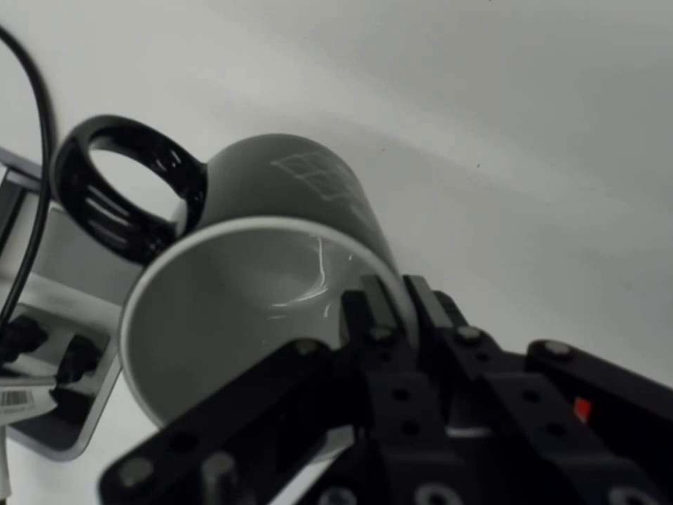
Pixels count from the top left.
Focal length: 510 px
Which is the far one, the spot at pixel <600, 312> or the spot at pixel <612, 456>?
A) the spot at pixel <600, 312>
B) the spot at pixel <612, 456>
A)
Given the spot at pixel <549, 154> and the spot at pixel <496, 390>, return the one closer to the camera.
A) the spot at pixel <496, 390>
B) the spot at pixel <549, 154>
A)
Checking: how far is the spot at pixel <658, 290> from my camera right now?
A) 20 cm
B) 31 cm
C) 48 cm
B)
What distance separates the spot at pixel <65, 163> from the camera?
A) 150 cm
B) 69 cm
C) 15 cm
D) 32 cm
C)
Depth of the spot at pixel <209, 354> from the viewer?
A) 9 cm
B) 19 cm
B)
